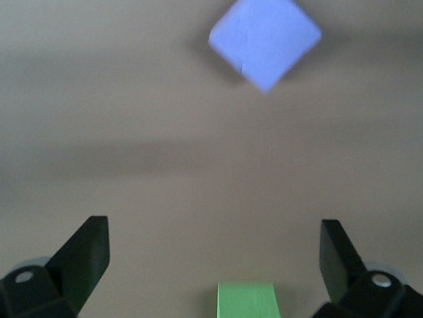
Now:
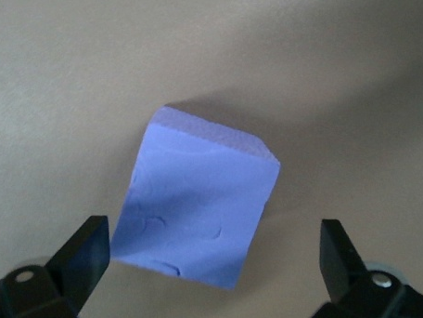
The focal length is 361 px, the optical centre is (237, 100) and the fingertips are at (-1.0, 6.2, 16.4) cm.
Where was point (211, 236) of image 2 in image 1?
[269, 52]
